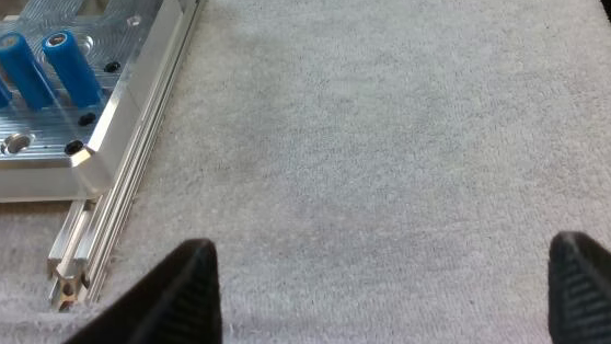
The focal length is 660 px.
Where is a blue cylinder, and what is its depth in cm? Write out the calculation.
Pixel: (61, 48)
Endpoints: (53, 34), (91, 104)
Size in the image = √((91 − 53)² + (104 − 34)²) = 80 px
True size ≈ 4.7 cm
Depth = focal length × true size ÷ size in the image = 660 × 4.7 ÷ 80 = 38.8 cm
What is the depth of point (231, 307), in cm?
36.2
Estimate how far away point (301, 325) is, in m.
0.349
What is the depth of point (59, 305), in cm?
37.2
